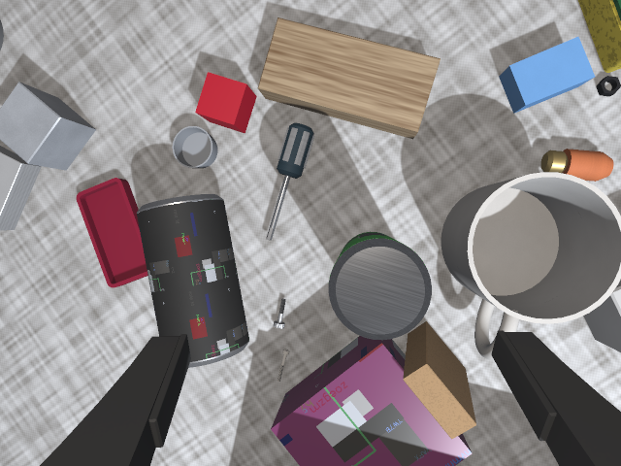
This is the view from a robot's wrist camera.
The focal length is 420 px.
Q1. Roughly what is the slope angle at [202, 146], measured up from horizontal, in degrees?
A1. 0 degrees

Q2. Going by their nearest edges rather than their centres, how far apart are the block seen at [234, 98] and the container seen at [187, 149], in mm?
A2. 8 mm

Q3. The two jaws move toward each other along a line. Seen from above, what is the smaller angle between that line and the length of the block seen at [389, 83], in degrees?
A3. 17 degrees

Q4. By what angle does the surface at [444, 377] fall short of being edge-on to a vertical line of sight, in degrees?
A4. 12 degrees

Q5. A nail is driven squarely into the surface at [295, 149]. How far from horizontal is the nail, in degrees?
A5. 82 degrees

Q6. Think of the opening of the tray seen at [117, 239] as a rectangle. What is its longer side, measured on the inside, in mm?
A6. 81 mm

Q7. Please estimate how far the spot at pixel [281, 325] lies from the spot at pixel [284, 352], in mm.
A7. 24 mm

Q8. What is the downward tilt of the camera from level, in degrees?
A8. 83 degrees

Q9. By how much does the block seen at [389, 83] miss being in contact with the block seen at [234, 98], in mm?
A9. 8 mm

